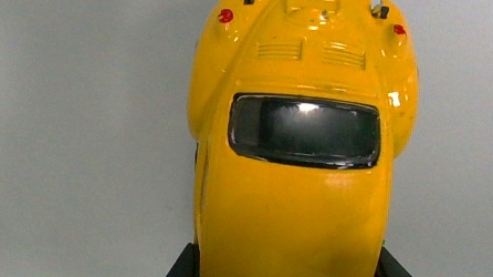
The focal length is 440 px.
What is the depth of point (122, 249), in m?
0.17
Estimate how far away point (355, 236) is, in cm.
7.8
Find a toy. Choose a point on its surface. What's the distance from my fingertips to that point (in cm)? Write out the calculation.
Where the fingertips would meet: pixel (272, 247), depth ~ 10.2 cm
Toy: pixel (302, 103), depth ~ 7.7 cm
Ahead = object depth - fingertip depth = 7.7 - 10.2 = -2.5 cm
Right of the fingertips ~ 0.3 cm
Down from the fingertips ~ -3.0 cm
Straight-line distance = sqrt(ahead**2 + right**2 + down**2) = sqrt((-2.5)**2 + 0.3**2 + (-3.0)**2) = 3.9 cm
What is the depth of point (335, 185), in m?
0.08
